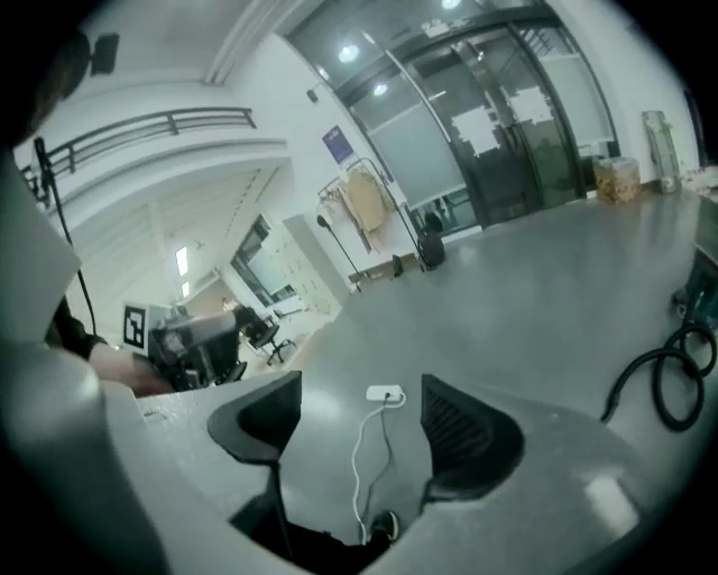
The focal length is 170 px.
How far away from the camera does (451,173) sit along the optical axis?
69.87 inches

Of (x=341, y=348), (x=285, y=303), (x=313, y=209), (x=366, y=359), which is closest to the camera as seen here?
(x=366, y=359)

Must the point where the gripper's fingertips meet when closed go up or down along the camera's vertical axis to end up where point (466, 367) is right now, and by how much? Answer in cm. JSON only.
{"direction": "down", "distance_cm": 40.5}

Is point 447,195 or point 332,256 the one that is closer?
point 447,195

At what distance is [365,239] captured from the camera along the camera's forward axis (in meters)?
2.256

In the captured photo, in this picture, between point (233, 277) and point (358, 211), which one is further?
point (233, 277)

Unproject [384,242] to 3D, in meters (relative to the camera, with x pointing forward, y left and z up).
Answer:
(2.369, -0.347, 0.667)

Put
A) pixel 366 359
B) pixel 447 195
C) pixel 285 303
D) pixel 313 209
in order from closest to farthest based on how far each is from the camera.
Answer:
1. pixel 366 359
2. pixel 447 195
3. pixel 313 209
4. pixel 285 303

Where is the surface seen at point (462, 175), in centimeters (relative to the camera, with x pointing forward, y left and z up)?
(172.1, -130.0, 142.8)

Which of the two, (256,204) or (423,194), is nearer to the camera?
(423,194)

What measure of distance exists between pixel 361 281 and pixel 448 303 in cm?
175.4

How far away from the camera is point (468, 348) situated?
921 mm

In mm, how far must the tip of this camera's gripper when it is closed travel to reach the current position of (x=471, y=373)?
1018

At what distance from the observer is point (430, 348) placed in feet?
3.592

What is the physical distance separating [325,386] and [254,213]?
3.435 meters

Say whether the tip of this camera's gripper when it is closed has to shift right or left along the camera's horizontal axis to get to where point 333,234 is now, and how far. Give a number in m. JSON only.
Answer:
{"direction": "left", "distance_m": 0.400}

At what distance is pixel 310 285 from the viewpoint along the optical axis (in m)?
3.021

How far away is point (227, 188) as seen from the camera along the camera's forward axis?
205.9 centimetres

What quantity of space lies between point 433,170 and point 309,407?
2.929 metres

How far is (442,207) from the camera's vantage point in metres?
2.104

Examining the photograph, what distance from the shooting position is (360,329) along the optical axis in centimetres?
176.6

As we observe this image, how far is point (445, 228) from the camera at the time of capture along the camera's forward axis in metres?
2.261

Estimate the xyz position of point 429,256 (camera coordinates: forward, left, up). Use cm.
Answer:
(192.8, -82.7, 38.1)

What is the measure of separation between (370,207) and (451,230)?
1249 millimetres

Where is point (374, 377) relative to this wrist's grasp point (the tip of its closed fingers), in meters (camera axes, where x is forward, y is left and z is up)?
(1.042, -0.109, -0.599)

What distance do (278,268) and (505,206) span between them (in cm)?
383.2

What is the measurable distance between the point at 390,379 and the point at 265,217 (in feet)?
11.278
